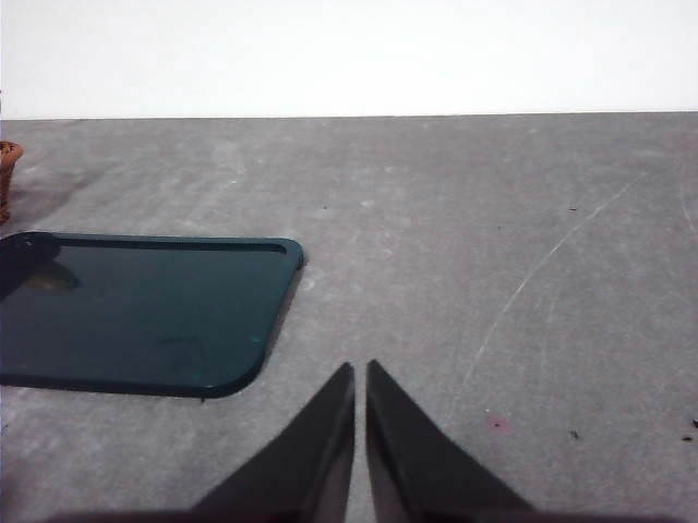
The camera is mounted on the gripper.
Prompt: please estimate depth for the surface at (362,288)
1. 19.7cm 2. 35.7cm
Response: 2

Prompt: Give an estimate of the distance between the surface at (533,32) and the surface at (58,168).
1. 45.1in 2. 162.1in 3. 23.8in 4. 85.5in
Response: 3

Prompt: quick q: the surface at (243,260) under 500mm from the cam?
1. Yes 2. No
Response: 1

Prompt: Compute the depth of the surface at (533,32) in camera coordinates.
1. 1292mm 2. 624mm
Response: 2

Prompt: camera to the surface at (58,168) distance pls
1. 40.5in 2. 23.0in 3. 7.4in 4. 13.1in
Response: 2

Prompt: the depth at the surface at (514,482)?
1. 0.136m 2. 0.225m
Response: 2

